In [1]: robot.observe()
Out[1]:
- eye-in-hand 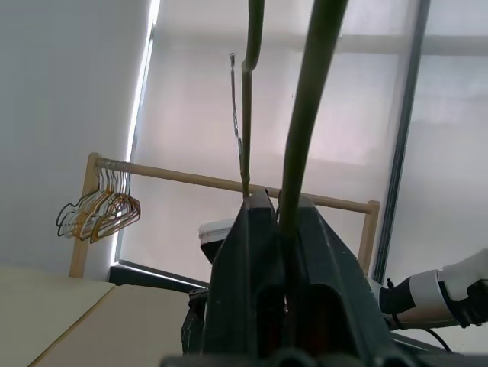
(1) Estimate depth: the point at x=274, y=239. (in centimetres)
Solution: 6.8
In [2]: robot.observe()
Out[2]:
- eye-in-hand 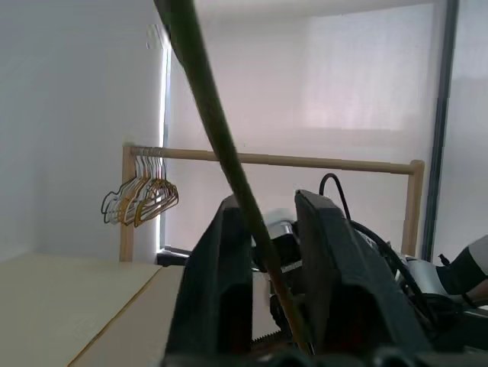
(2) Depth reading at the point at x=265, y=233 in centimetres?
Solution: 7.4
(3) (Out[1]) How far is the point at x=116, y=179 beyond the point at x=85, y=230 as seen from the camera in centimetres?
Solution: 12.2
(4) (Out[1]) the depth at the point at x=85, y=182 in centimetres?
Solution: 81.3
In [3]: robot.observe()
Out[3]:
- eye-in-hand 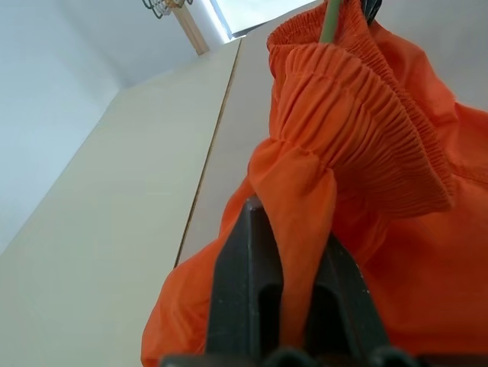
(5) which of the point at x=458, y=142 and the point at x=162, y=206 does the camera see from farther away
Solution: point at x=162, y=206
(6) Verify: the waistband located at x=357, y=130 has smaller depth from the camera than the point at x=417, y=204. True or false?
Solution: true
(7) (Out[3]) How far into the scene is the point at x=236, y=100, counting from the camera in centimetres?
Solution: 50.7
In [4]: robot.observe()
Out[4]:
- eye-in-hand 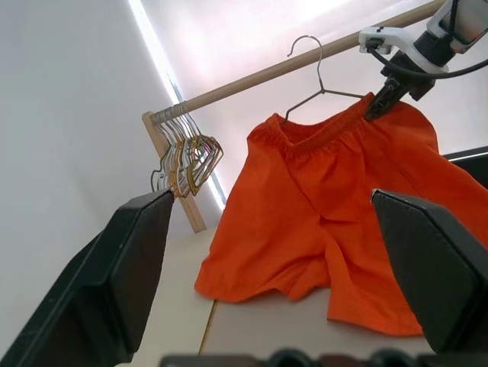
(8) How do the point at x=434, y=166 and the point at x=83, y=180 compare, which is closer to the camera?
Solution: point at x=434, y=166
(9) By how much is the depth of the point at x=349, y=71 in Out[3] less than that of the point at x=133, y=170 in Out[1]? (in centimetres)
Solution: 74.5
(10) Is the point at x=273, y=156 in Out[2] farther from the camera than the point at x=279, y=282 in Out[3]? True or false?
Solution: true
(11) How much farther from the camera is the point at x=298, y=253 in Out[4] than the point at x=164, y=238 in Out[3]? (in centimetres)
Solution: 7.0
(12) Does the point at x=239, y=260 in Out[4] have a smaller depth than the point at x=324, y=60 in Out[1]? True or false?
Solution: false
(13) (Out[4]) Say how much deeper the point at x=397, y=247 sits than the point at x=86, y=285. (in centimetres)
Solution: 3.0
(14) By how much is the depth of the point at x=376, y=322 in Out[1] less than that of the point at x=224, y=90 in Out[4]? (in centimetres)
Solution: 66.9
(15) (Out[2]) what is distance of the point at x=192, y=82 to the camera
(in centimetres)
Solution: 6.2
